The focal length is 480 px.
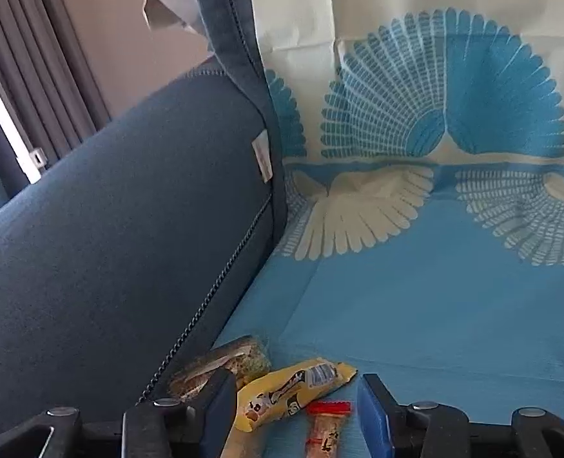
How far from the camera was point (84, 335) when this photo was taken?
11.54 inches

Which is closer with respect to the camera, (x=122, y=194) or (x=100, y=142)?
(x=122, y=194)

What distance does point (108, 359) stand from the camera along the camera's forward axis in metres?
0.306

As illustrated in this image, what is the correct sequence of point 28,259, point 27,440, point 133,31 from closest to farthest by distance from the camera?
point 27,440 < point 28,259 < point 133,31

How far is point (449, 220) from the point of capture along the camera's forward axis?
462mm

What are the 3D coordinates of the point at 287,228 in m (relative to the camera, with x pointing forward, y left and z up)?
(0.531, -0.006, 0.001)

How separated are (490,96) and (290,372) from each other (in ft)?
1.127

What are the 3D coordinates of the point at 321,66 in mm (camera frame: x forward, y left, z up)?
(497, -42, 176)

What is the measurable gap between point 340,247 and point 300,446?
22.1cm

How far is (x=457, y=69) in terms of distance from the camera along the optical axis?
455 millimetres

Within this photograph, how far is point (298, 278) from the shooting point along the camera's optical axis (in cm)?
45.8

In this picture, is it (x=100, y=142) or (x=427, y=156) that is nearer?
(x=100, y=142)

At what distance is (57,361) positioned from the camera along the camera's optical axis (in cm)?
27.1

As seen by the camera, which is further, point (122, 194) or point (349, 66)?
point (349, 66)

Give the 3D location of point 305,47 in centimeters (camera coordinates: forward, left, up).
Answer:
(49.8, -2.4, 19.8)

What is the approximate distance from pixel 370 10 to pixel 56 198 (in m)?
0.352

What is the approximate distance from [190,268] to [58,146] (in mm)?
576

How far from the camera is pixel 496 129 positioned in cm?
46.2

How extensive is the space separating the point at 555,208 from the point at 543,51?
0.530 ft

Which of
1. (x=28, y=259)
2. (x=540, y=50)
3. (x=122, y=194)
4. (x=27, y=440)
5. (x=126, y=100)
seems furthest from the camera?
(x=126, y=100)

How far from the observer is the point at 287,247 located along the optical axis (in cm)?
50.1

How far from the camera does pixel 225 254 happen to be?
0.453 metres

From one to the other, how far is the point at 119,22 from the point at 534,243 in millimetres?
776
